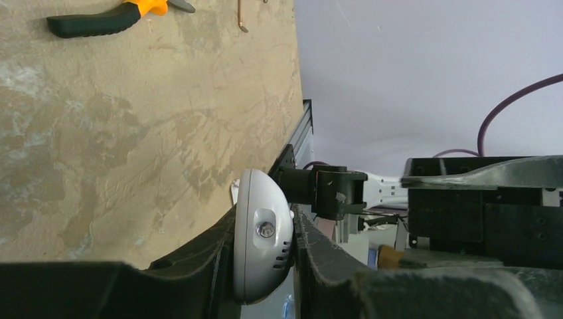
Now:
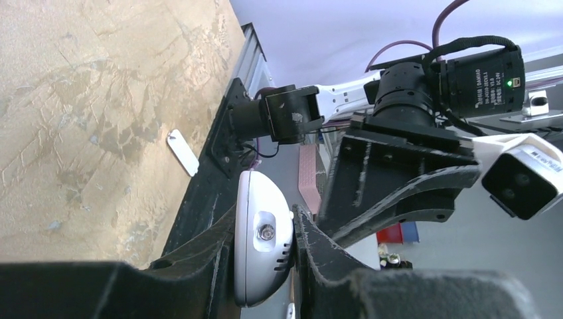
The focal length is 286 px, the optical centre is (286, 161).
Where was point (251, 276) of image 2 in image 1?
moved
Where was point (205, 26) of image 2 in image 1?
[280, 96]
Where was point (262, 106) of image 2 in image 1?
[311, 178]
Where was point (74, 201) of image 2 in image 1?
[157, 224]
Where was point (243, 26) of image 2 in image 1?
[303, 101]
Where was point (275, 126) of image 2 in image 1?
[318, 199]
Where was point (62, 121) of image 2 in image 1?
[172, 153]
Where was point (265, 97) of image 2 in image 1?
[316, 170]
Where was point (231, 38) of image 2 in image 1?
[294, 109]
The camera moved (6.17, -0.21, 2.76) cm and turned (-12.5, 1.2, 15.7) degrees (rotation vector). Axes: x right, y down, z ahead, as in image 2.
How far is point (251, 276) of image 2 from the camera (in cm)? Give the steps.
In image 1: it moved, so can't triangulate
Depth by eye ≈ 8.7 cm
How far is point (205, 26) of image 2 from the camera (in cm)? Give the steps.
In image 1: (280, 96)
Lens distortion: small
With the camera's turn undone = (280, 96) rotated by (12.5, -1.2, -15.7) degrees = (246, 32)
Shift in x = 246 − 205 = 41 px
Pixels from centre = 246 − 286 = -40 px
Depth = (focal length × move right − pixels from centre × move ahead) / shift = (286 × 6.17 − (-40) × 2.76) / 41 = (1764.62 − (-110.4)) / 41 = 1875.02 / 41 = 45.7 cm
